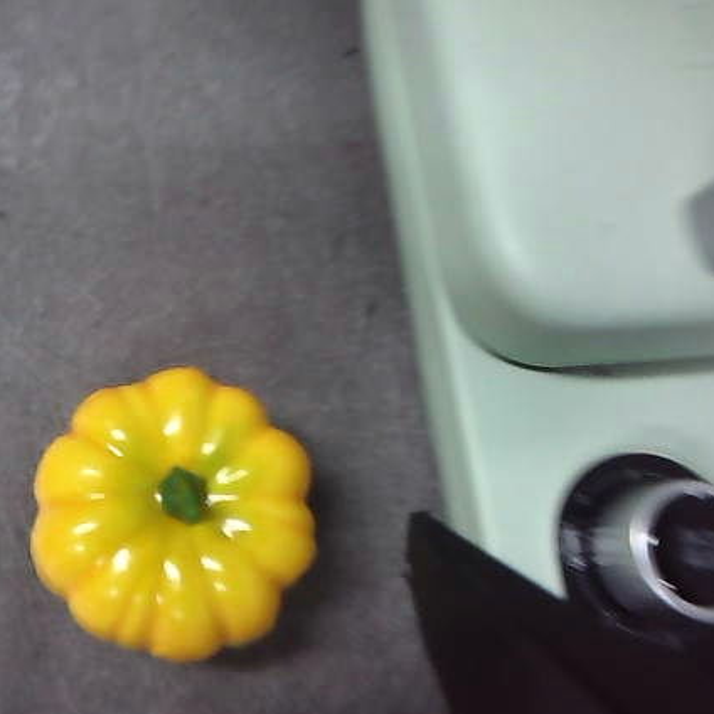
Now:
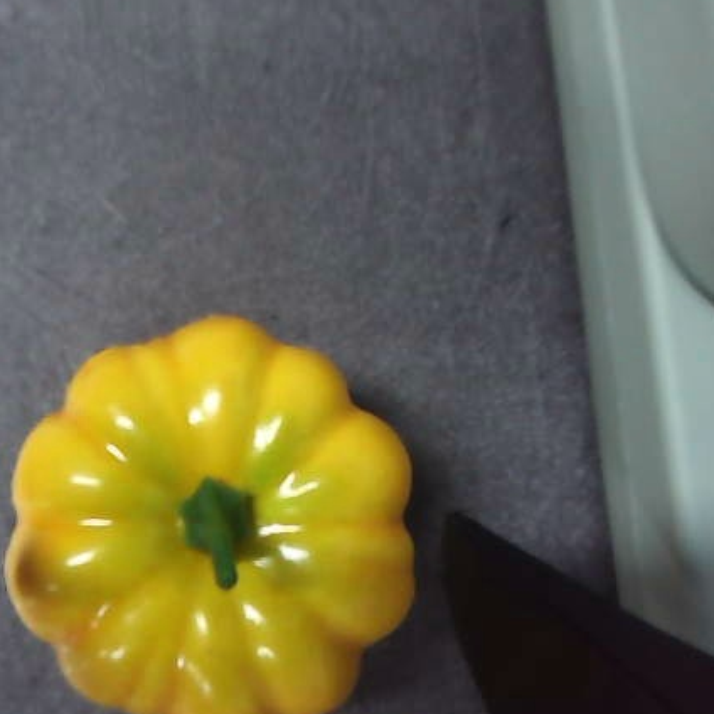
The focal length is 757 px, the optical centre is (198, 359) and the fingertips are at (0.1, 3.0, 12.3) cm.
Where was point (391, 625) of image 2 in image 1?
[302, 570]
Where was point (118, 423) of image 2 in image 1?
[113, 433]
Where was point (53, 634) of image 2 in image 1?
[65, 583]
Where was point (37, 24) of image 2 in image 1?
[36, 171]
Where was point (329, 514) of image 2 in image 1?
[257, 490]
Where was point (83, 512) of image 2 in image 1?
[93, 490]
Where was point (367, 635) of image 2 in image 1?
[287, 575]
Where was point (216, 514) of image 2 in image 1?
[184, 486]
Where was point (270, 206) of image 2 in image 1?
[207, 298]
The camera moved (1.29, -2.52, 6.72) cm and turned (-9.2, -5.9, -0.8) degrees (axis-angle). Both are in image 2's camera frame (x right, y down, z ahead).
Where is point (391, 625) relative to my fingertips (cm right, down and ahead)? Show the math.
In image 1: (302, 570)
Lens distortion: small
With the camera's turn undone = (302, 570) rotated by (9.2, 5.9, 0.8) degrees = (376, 448)
Shift in y = 448 - 625 = -177 px
Pixels from centre = 448 - 359 = 89 px
Depth = (focal length * move down - pixels from centre * move ahead) / shift = (757 * (-2.52) - 89 * 6.72) / (-177) = (-1907.64 - 598.08) / (-177) = -2505.72 / (-177) = 14.2 cm
Right of the camera = (x - centre x) * depth / focal length = (391 - 198) * 14.2 / 757 = 3.6 cm
Down from the camera = (y - centre y) * depth / focal length = (625 - 359) * 14.2 / 757 = 5.0 cm
Offset = (right, down, depth) - fingertips = (3.6, 5.0, 14.2) - (0.1, 3.0, 12.3) = (3.5, 2.0, 1.9) cm
Between the fingers? no
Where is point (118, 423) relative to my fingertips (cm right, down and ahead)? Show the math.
In image 1: (113, 433)
Lens distortion: small
With the camera's turn undone = (113, 433) rotated by (9.2, 5.9, 0.8) degrees = (191, 310)
Shift in y = 310 - 423 = -113 px
Pixels from centre = 310 - 359 = -49 px
Depth = (focal length * move down - pixels from centre * move ahead) / shift = (757 * (-2.52) - (-49) * 6.72) / (-113) = (-1907.64 - (-329.28)) / (-113) = -1578.36 / (-113) = 14.0 cm
Right of the camera = (x - centre x) * depth / focal length = (118 - 198) * 14.0 / 757 = -1.5 cm
Down from the camera = (y - centre y) * depth / focal length = (423 - 359) * 14.0 / 757 = 1.2 cm
Offset = (right, down, depth) - fingertips = (-1.5, 1.2, 14.0) - (0.1, 3.0, 12.3) = (-1.6, -1.8, 1.7) cm
Between the fingers? no
